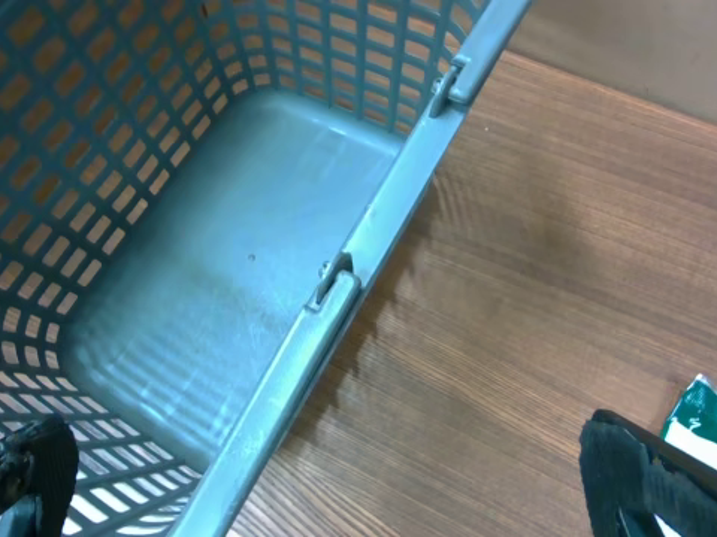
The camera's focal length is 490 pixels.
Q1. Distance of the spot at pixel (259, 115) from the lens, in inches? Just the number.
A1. 20.2

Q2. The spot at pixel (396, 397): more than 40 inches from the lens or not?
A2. No.

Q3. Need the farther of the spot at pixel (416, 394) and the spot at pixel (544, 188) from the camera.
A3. spot at pixel (544, 188)

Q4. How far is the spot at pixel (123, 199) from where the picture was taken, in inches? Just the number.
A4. 17.2

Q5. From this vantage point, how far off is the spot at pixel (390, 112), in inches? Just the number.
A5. 18.5

